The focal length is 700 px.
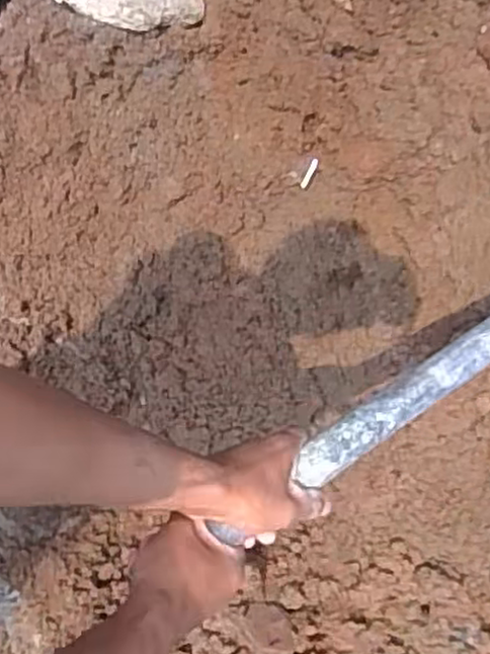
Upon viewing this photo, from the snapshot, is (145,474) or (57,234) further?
(57,234)

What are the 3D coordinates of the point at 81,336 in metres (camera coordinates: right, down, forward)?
(-0.296, 0.017, 1.255)

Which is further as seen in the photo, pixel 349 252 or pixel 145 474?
pixel 349 252

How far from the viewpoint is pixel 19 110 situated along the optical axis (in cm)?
115.4

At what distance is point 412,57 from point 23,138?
644 mm

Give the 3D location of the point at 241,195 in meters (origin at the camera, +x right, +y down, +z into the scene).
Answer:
(-0.007, -0.217, 1.157)

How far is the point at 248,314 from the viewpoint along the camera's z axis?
120.2cm

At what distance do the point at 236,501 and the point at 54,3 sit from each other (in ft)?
2.915

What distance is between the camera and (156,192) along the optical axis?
118.8 cm

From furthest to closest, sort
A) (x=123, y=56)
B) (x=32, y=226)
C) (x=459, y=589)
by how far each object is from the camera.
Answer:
(x=32, y=226)
(x=123, y=56)
(x=459, y=589)

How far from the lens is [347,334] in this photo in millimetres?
1088

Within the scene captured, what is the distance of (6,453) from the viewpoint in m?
0.414

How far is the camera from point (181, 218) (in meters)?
1.205

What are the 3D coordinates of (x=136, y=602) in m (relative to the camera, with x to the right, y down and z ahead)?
(-0.079, 0.197, 0.510)

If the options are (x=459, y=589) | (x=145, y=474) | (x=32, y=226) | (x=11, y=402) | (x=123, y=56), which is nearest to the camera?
(x=11, y=402)

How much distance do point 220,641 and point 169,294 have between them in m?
0.565

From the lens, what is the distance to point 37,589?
3.597 ft

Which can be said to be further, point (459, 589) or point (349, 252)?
point (349, 252)

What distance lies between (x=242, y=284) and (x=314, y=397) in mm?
228

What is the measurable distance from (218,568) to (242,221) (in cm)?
71.2

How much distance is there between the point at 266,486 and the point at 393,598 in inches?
19.75

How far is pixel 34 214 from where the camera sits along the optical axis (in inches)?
48.12

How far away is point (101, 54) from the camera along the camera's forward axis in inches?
43.45
